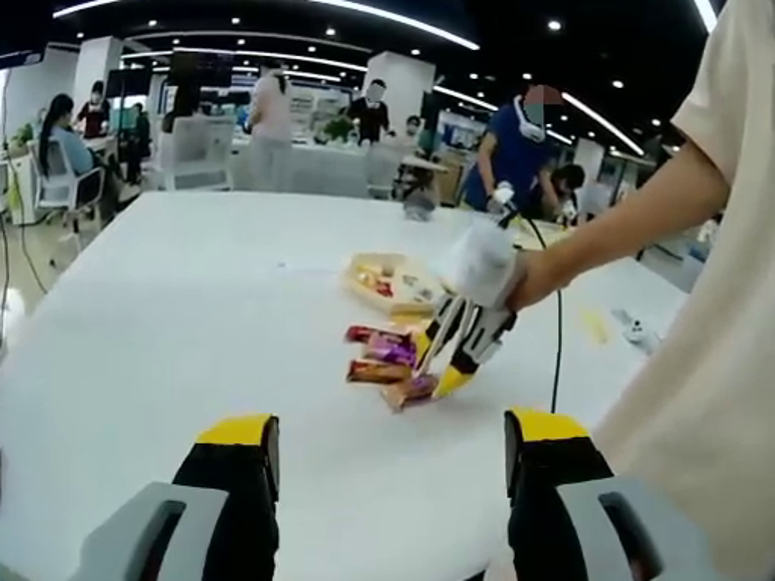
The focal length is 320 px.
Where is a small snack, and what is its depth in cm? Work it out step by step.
Location: (374, 372)
Edge pixels: (349, 370), (411, 374)
Span in the image = √((411 − 349)² + (374 − 370)²) = 62 px
Real span ≈ 8.1 cm
Distance from the camera = focal length × real span / span in the image = 320 × 8.1 / 62 = 41.8 cm
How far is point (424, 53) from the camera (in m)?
4.824
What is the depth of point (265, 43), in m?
4.662
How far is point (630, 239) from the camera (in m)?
0.262
